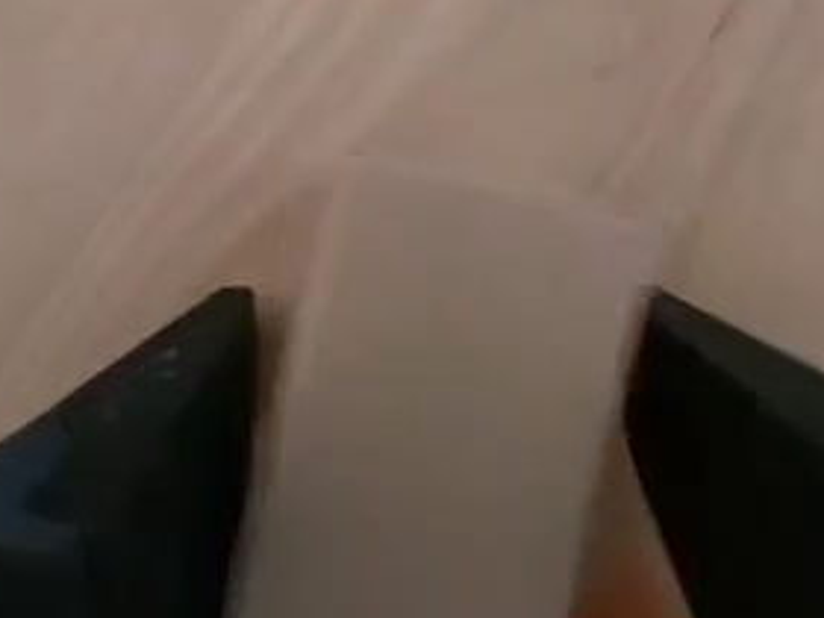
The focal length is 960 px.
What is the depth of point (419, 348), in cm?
9.4
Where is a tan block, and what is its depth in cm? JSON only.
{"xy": [439, 407], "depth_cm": 9.3}
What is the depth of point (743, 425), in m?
0.08
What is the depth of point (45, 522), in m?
0.06
